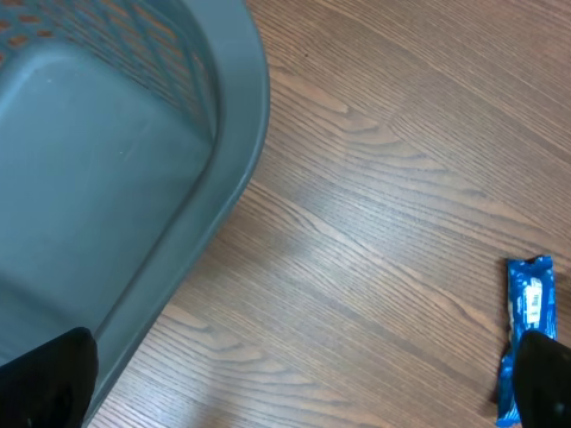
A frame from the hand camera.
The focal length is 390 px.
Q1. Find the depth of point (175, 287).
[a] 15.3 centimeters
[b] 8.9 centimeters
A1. [a] 15.3 centimeters

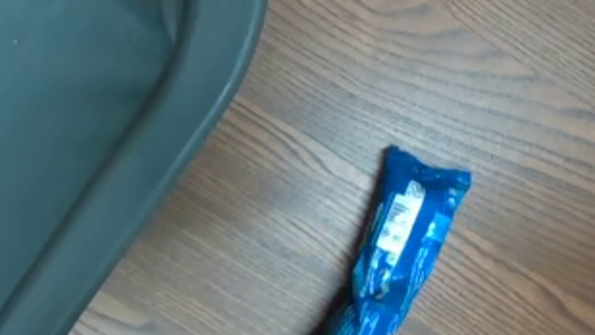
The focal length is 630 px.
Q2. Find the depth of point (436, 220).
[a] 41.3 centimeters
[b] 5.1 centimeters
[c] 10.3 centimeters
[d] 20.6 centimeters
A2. [a] 41.3 centimeters

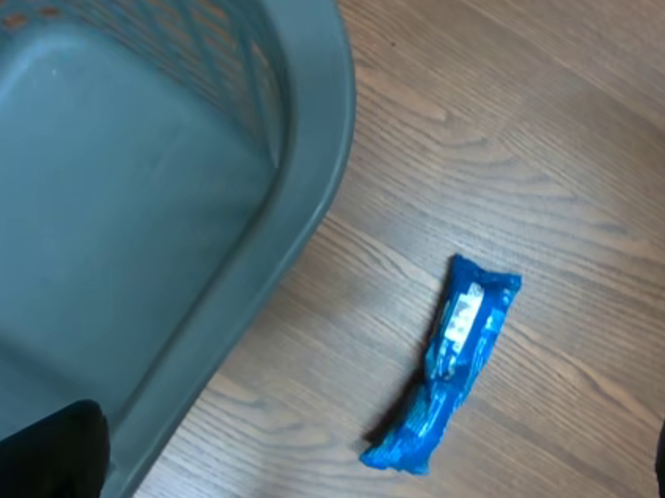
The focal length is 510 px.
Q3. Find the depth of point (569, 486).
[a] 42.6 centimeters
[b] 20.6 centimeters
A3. [a] 42.6 centimeters

